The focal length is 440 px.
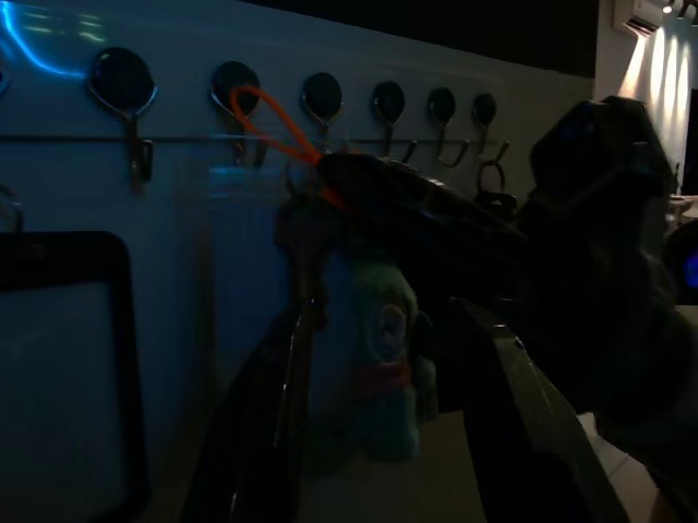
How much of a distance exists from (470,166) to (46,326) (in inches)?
9.14

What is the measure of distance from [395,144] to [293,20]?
0.252ft

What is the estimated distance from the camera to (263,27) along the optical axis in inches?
7.32

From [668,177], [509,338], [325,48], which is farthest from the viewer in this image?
[325,48]

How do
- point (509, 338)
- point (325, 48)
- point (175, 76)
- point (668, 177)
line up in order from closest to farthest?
point (509, 338) → point (668, 177) → point (175, 76) → point (325, 48)

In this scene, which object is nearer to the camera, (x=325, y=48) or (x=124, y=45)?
(x=124, y=45)

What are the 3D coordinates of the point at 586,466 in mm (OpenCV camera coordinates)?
(33, 29, 64)

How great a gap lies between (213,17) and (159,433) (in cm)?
16.2

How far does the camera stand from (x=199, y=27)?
0.170 meters

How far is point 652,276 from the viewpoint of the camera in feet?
0.418

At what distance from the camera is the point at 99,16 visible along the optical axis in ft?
0.487

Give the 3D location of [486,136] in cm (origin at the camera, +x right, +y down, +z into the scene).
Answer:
(8.4, -8.3, 28.7)

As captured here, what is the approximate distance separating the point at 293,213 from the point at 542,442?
120mm

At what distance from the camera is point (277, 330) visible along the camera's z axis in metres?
0.091

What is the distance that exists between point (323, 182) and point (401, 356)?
0.210 feet

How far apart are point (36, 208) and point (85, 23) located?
6.3 centimetres

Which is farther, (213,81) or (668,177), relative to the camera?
(213,81)

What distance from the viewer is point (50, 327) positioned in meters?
0.145

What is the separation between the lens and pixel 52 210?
144mm

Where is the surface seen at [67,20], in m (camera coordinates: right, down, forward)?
(-0.093, -0.079, 0.143)

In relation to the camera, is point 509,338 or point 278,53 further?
point 278,53

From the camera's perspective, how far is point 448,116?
0.852ft

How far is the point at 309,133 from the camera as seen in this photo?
20.1 centimetres
